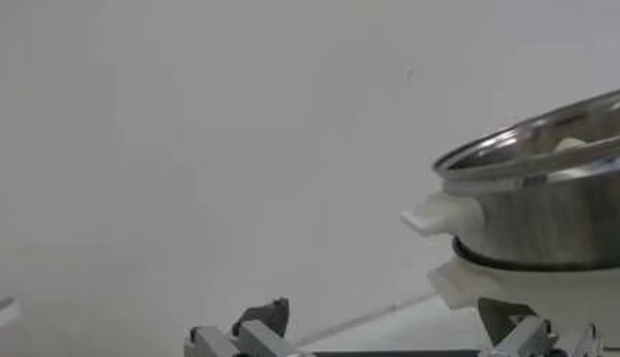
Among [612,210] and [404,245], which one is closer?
[612,210]

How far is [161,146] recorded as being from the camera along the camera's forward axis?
680 millimetres

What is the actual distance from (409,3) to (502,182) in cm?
44.6

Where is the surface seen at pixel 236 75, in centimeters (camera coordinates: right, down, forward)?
(-9.9, -14.1, 67.5)

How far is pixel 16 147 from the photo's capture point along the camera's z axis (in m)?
0.680

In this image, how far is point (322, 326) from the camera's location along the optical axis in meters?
0.700

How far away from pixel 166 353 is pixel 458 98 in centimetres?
56.4

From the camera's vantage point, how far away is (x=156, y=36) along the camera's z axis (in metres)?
0.670

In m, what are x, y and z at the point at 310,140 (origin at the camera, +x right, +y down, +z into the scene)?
(0.002, -0.054, 0.682)

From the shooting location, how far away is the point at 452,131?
2.240 feet

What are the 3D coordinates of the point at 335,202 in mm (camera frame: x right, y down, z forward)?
(39, 35, 688)

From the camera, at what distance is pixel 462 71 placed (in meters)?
0.676

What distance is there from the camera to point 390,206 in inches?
27.14

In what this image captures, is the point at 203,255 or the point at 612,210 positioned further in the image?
the point at 203,255

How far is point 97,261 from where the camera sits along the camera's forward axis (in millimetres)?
691

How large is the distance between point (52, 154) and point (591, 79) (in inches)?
30.61

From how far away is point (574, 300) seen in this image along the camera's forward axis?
0.909 feet

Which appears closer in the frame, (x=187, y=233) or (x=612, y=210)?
(x=612, y=210)

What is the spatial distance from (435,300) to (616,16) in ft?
1.627

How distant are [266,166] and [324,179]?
0.084 metres

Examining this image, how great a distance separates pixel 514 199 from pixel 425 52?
42.9cm
